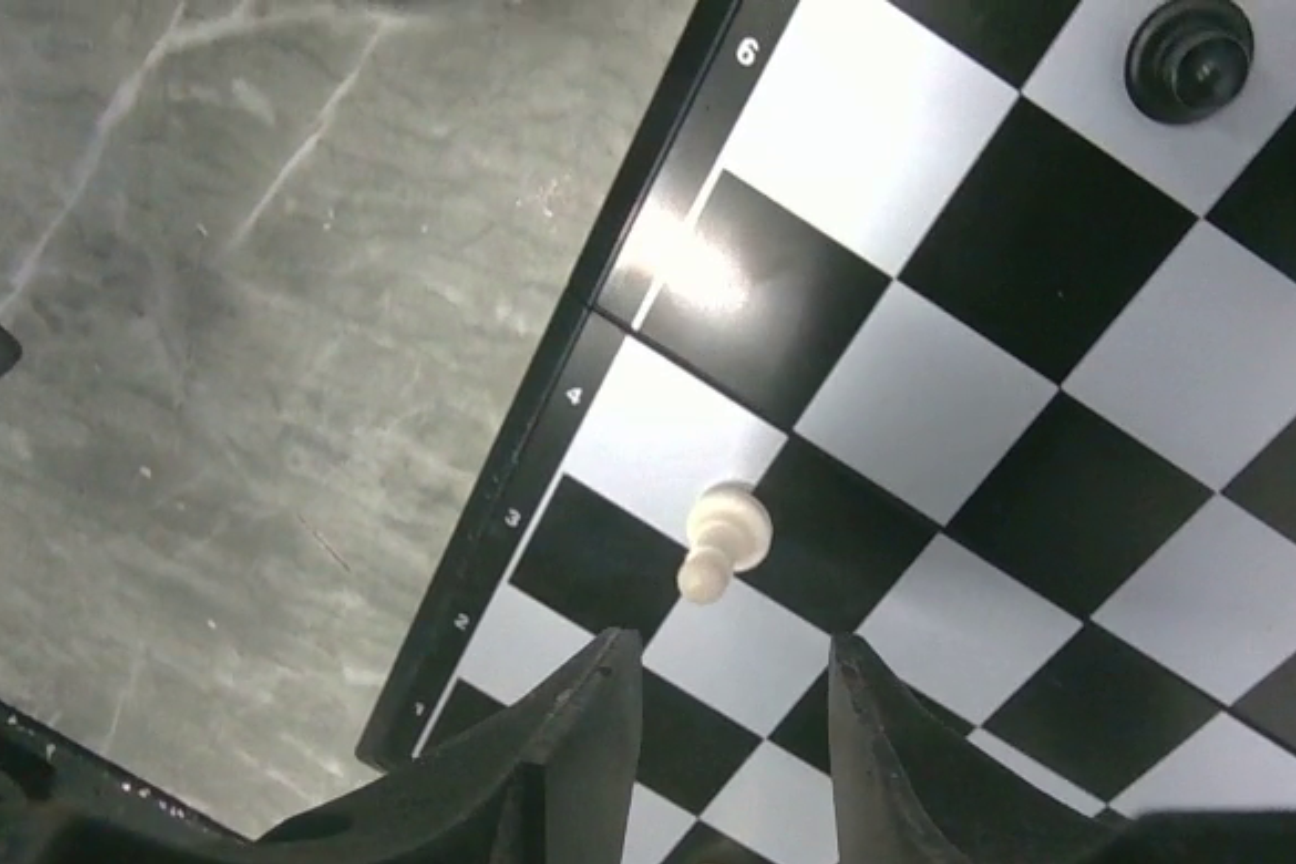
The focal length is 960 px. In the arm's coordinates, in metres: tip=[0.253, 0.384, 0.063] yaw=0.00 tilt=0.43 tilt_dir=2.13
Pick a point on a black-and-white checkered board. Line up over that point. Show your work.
Black-and-white checkered board: at (1255, 554)
Going straight down, the gripper lands at: (778, 544)
Gap right in the image ≈ 0.081 m
Gap up in the image ≈ 0.006 m
Image right, in the arm's axes = (cos(yaw), sin(yaw)) = (cos(0.00), sin(0.00)) = (1.000, 0.000)
Image up, in the arm's axes = (-sin(yaw), cos(yaw)) = (0.000, 1.000)
Move = gap right * image right + gap up * image up = 0.081 * (1.000, 0.000) + 0.006 * (0.000, 1.000) = (0.081, 0.006) m
Target = tip + move = (0.253, 0.384) + (0.081, 0.006) = (0.334, 0.390) m
Length of the move = sqrt(0.081^2 + 0.006^2) = 0.081 m
Lined up before the move (within 0.02 m)? 0.081 >= 0.02, so no
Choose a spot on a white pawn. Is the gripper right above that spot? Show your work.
White pawn: at (732, 530)
Going straight down, the gripper lands at: (778, 544)
Gap right in the image ≈ -0.009 m
Gap up in the image ≈ 0.002 m
Image right, in the arm's axes = (cos(yaw), sin(yaw)) = (cos(0.00), sin(0.00)) = (1.000, 0.000)
Image up, in the arm's axes = (-sin(yaw), cos(yaw)) = (0.000, 1.000)
Move = gap right * image right + gap up * image up = -0.009 * (1.000, 0.000) + 0.002 * (0.000, 1.000) = (-0.009, 0.002) m
Target = tip + move = (0.253, 0.384) + (-0.009, 0.002) = (0.244, 0.386) m
Length of the move = sqrt((-0.009)^2 + 0.002^2) = 0.009 m
Lined up (within 0.02 m)? 0.009 < 0.02, so yes
